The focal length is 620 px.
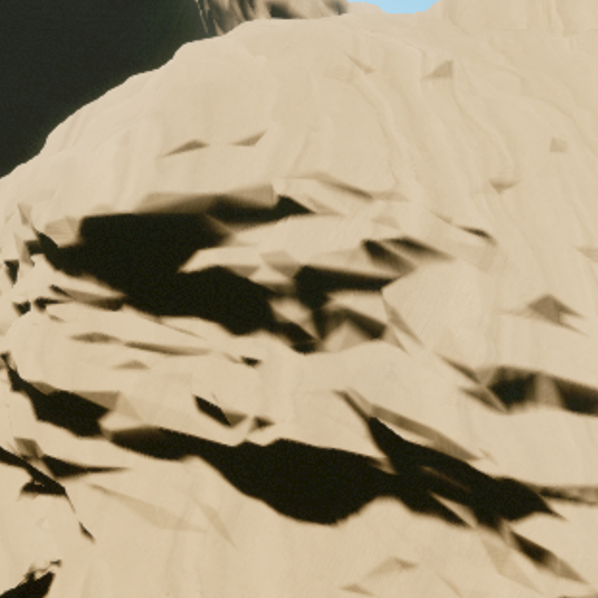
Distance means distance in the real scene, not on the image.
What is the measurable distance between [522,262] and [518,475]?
4.19 meters

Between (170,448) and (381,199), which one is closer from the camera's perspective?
(381,199)

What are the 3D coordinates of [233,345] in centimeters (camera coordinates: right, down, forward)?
(-163, 106, 1467)

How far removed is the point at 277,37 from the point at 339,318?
8.05 metres

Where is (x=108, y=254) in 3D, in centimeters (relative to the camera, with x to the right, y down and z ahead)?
(-484, -114, 1495)

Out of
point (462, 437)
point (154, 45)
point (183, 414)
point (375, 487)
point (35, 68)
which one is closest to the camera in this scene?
point (462, 437)

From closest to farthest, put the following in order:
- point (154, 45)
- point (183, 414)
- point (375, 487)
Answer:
point (375, 487) → point (183, 414) → point (154, 45)

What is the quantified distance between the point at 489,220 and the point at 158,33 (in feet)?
164

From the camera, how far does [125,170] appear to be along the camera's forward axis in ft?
46.8

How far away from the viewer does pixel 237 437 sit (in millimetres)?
14034

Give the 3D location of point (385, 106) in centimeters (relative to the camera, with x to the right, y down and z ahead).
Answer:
(191, -447, 1436)

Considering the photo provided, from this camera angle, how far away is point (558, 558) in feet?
40.8

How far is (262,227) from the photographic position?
14.1 meters

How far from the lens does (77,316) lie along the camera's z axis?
50.8ft

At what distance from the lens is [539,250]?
13.7m

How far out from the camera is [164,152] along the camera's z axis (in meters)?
14.1

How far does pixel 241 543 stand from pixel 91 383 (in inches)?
204

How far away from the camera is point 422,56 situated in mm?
15768

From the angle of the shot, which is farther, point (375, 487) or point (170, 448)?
point (170, 448)

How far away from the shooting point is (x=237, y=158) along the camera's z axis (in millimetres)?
13848

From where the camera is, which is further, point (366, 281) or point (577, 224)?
point (577, 224)

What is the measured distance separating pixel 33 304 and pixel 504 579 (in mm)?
12888

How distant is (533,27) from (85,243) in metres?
17.1
